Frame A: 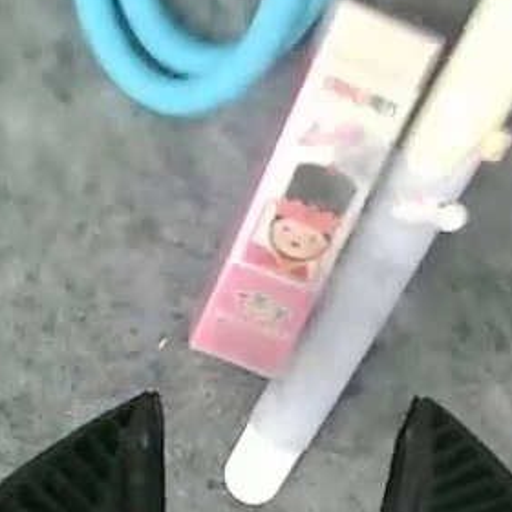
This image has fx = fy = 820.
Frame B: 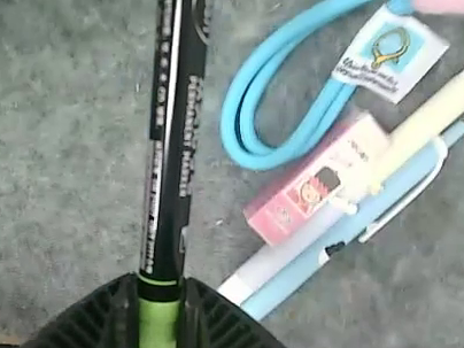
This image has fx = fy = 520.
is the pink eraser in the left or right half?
right
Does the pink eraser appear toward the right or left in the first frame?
right
